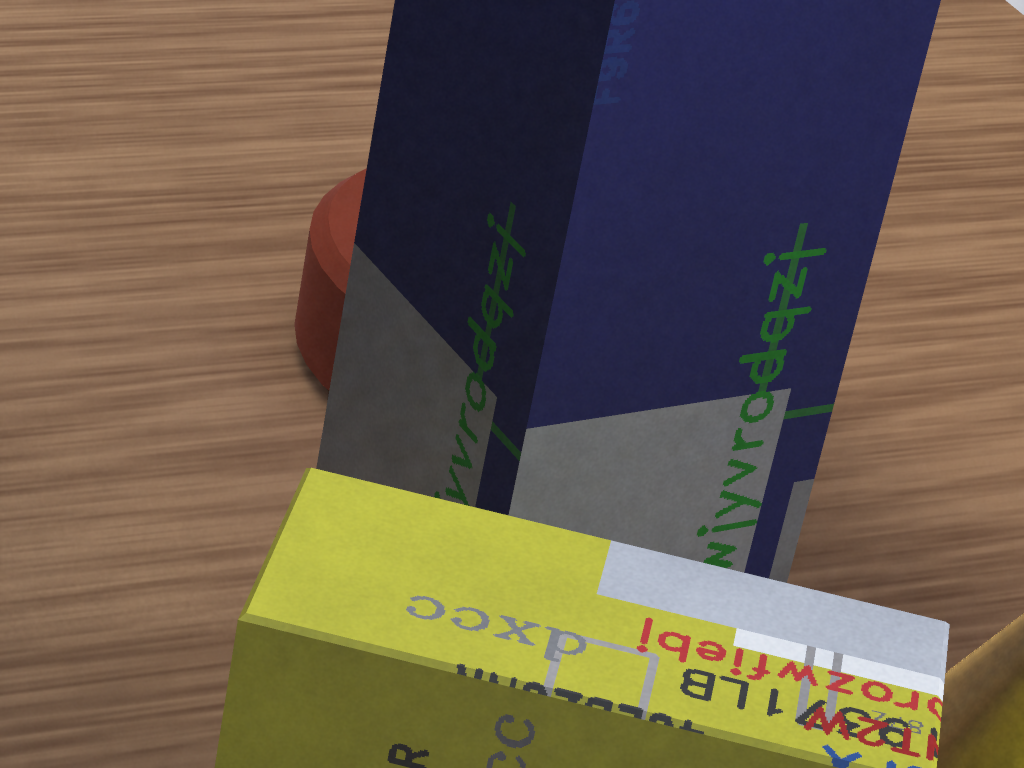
1. depth of the point at (797, 6)
[millimeters]
about 524 millimeters
2. How far into the scene is the point at (589, 118), counting from the camera, in millimeters?
about 515 millimeters
3. From this vantage point, how far off is the point at (384, 282), in millimeters?
about 584 millimeters
4. 300 millimeters — is the point at (676, 257) closer than that to the camera? (yes/no)
no
5. Give me the depth of the point at (244, 670). [millimeters]
about 407 millimeters
6. Q: distance between the point at (676, 257) and the point at (816, 313), in millimeters?
about 38 millimeters
